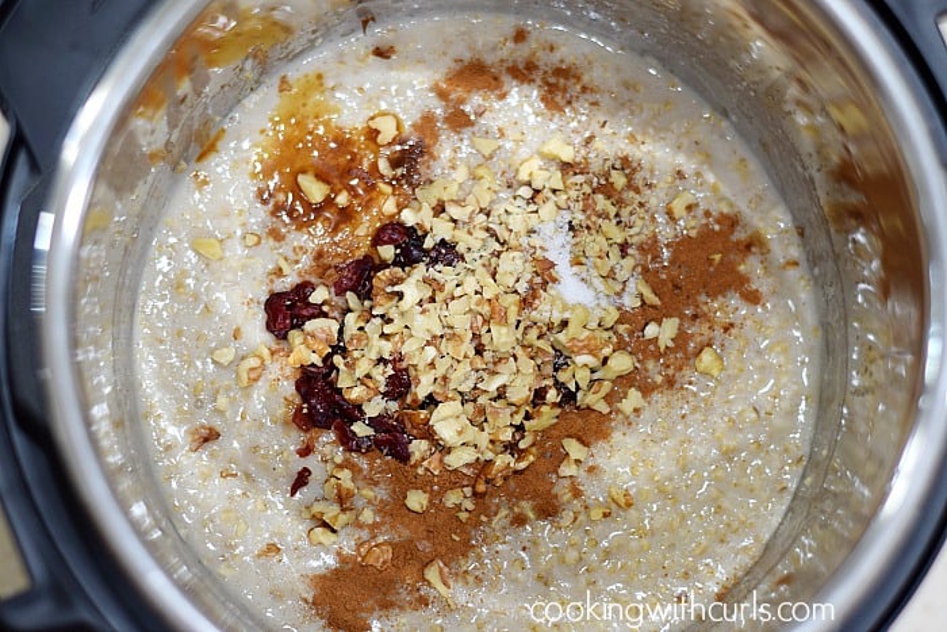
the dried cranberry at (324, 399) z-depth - 0.35 m
